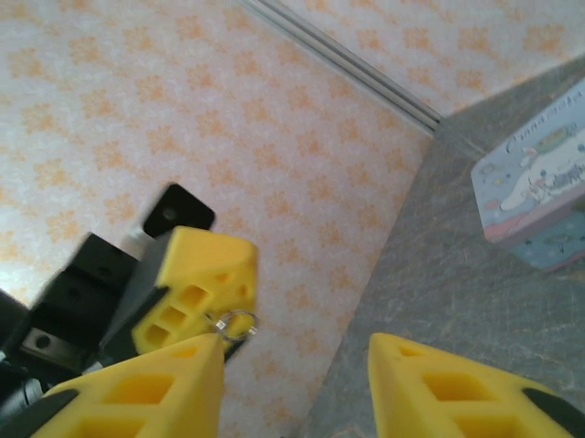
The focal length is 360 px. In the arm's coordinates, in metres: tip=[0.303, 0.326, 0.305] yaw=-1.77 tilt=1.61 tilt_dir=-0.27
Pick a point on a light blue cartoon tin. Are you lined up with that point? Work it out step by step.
Light blue cartoon tin: pixel (528, 182)
Going straight down, the gripper lands: right of the image
Error right in the image ~ 0.097 m, after correcting for the viewing angle (in raw pixels, the point is left of the landing spot)
Error up in the image ~ 0.257 m
Image right, in the arm's axes = (cos(yaw), sin(yaw)) = (cos(-1.77), sin(-1.77)) = (-0.198, -0.980)
Image up, in the arm's axes = (-sin(yaw), cos(yaw)) = (0.980, -0.198)
Move = error right * image right + error up * image up = 0.097 * (-0.198, -0.980) + 0.257 * (0.980, -0.198) = (0.233, -0.146) m
New position = tip + move = (0.303, 0.326) + (0.233, -0.146) = (0.536, 0.180) m
Length of the move = sqrt(0.233**2 + (-0.146)**2) = 0.275 m
Lined up (within 0.02 m)? 0.275 >= 0.02, so no
